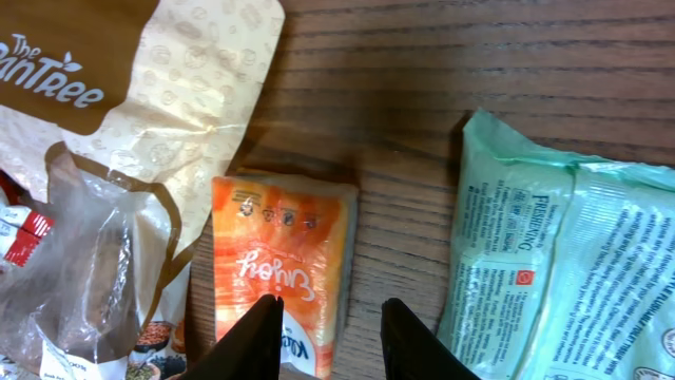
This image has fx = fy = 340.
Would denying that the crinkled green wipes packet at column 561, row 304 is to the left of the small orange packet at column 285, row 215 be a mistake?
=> No.
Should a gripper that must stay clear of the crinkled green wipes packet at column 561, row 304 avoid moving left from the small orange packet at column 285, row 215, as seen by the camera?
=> No.
